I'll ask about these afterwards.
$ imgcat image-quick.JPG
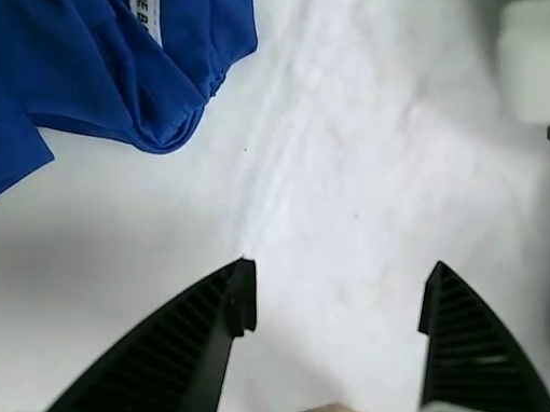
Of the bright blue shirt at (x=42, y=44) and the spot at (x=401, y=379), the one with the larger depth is the spot at (x=401, y=379).
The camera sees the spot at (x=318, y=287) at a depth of 21.8cm.
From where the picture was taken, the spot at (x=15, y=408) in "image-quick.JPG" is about 24.8cm away.
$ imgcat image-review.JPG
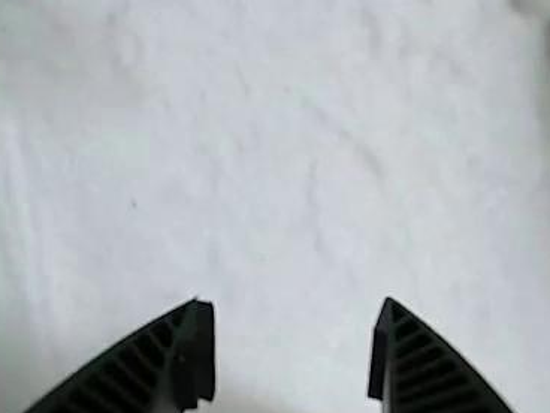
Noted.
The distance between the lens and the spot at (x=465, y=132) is 21.2cm.
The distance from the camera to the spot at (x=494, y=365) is 24.4cm.
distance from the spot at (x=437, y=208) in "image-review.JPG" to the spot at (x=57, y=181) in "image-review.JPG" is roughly 12.3cm
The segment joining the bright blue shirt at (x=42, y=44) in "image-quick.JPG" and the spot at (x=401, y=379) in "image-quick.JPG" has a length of 20.8cm.
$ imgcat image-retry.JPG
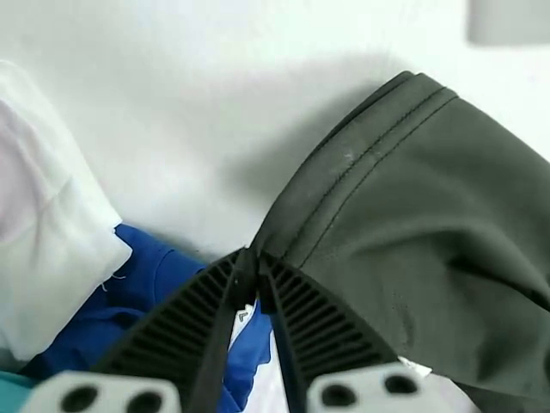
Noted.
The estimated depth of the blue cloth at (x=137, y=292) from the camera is 19.3cm.
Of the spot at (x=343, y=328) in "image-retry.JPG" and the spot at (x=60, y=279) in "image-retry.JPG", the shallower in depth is the spot at (x=343, y=328) in "image-retry.JPG".
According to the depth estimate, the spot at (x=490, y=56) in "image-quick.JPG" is 17.9cm from the camera.
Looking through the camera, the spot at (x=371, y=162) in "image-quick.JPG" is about 19.6cm away.
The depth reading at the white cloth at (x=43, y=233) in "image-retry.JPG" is 17.9cm.
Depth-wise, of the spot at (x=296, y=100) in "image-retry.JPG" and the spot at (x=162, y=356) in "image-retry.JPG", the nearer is the spot at (x=162, y=356) in "image-retry.JPG".
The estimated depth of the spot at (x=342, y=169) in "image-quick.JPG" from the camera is 19.7cm.
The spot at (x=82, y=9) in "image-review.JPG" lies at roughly 19.6cm from the camera.
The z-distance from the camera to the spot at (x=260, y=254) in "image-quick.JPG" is 21.2cm.
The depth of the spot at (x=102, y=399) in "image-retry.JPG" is 6.9cm.
